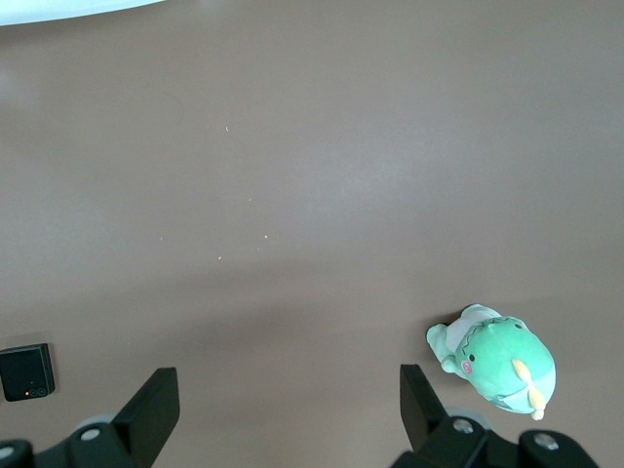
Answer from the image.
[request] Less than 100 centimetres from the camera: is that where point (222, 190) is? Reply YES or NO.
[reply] YES.
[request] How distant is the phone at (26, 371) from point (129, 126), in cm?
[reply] 42.5 centimetres.
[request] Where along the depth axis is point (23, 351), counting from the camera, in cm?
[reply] 59.5 centimetres.
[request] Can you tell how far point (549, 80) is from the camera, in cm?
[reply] 57.8 centimetres.
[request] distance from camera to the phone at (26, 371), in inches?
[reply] 23.5 inches.
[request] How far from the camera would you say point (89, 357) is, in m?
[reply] 0.611 metres.
